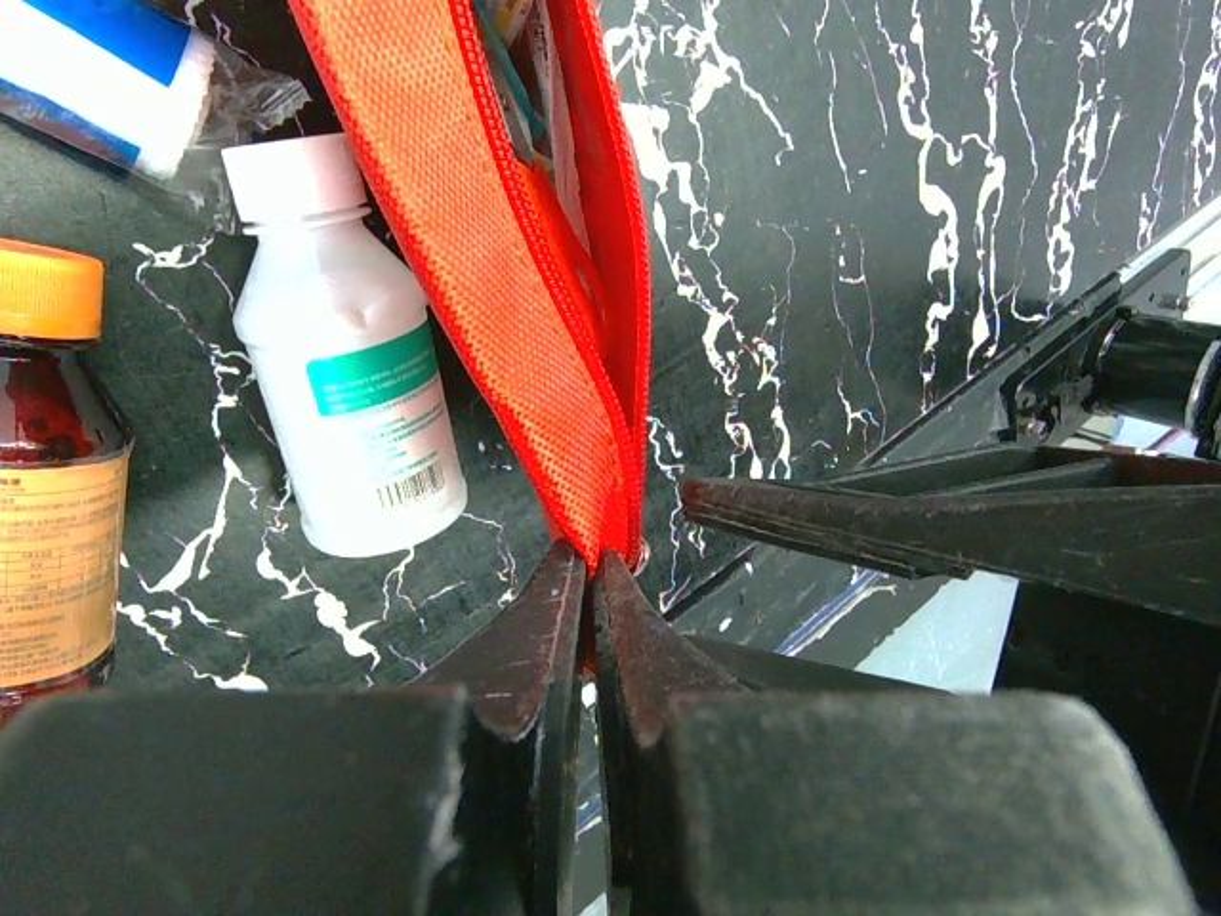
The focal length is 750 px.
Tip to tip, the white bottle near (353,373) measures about 9.8 centimeters.
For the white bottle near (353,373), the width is 4.1 centimeters.
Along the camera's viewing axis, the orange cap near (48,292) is 14.5 centimeters out.
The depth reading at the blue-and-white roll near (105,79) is 14.3 centimeters.
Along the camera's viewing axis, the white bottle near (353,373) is 17.3 centimeters out.
